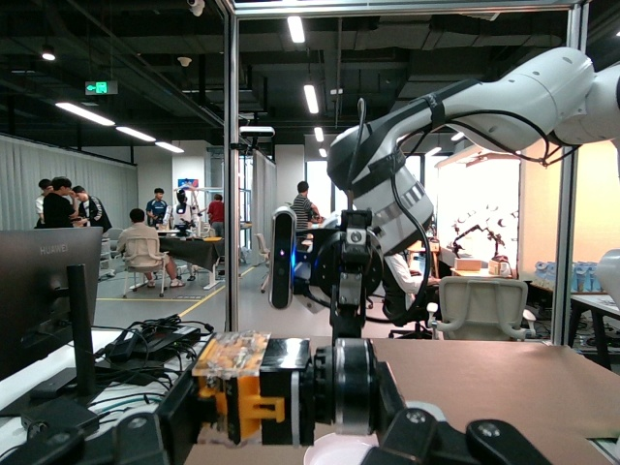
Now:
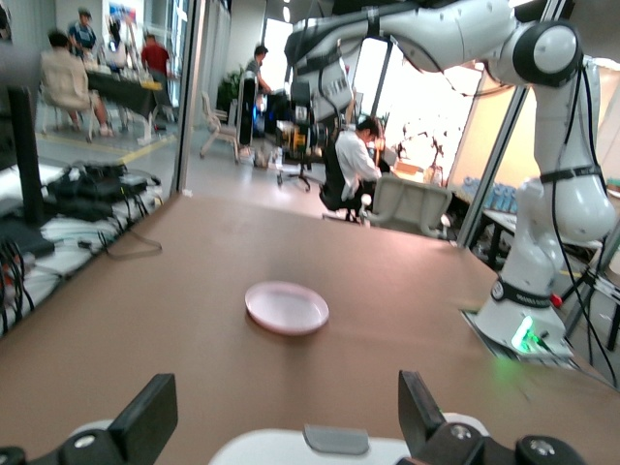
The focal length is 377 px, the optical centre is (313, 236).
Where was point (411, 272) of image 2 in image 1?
[505, 391]
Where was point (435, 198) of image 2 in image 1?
[509, 292]
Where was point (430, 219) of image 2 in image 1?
[510, 317]
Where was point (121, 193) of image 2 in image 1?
[174, 348]
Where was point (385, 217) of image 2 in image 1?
[457, 324]
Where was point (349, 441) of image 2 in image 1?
out of view
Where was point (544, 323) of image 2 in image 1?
out of view
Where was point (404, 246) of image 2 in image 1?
[488, 357]
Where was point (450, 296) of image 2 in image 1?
[568, 419]
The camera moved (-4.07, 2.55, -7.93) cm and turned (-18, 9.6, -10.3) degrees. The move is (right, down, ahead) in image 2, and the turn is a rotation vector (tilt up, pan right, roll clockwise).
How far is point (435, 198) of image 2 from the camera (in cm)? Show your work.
Match in image 1: (509, 292)
Lens distortion: small
Corrected for the turn = (509, 292) rotated by (18, -9.6, 10.3) degrees = (431, 200)
Parallax in x = 431 - 435 = -4 px, too small to triangulate
Estimated depth ≈ 227.9 cm
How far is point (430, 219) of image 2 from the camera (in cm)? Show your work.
Match in image 1: (510, 317)
Lens distortion: small
Corrected for the turn = (510, 317) rotated by (18, -9.6, 10.3) degrees = (426, 222)
Parallax in x = 426 - 430 = -4 px, too small to triangulate
Estimated depth ≈ 232.2 cm
